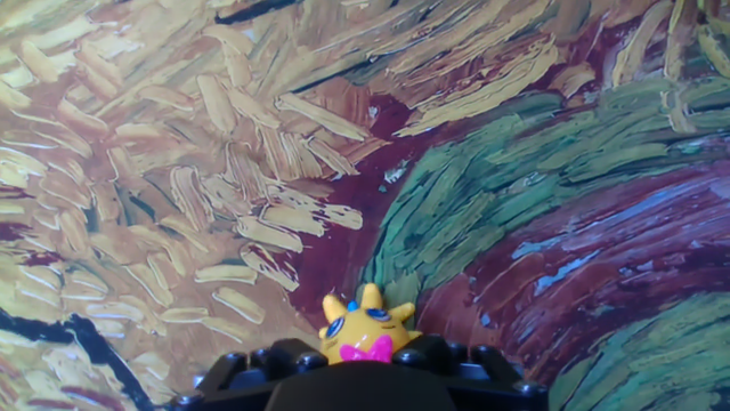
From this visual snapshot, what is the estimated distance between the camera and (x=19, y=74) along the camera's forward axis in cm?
31.0

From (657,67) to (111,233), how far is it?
0.331m

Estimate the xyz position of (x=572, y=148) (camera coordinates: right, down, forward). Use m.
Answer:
(0.117, -0.030, 0.297)

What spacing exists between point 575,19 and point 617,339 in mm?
184

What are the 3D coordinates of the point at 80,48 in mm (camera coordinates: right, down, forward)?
(-173, -91, 310)

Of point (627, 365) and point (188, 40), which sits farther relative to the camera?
point (188, 40)

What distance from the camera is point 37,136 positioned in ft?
1.005

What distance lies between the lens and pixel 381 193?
0.977ft

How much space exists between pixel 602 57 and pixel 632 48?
0.72 inches

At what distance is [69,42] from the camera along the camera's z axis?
1.019 feet

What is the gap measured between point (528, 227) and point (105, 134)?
253 mm

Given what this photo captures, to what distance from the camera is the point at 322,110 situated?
303mm

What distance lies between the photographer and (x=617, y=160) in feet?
0.969

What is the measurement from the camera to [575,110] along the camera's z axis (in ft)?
0.979

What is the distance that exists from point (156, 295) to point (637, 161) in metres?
0.285

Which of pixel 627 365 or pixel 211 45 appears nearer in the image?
pixel 627 365

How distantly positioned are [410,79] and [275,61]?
81 mm

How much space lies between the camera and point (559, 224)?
0.294 meters

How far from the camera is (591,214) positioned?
0.294 meters

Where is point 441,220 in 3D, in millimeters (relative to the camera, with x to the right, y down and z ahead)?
(42, 12, 295)
